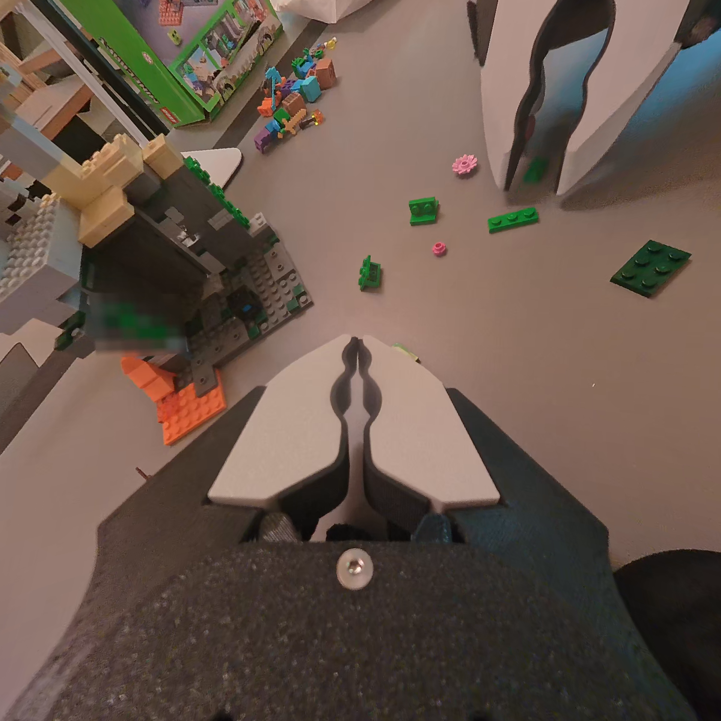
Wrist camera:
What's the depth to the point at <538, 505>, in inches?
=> ~2.5 in
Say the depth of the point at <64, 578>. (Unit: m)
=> ~0.186 m
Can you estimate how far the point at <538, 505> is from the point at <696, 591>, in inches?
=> ~2.6 in
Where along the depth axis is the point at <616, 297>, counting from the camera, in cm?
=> ~13.4 cm
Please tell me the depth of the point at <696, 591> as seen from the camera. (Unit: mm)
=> ~83 mm
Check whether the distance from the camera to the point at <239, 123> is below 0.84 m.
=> Yes
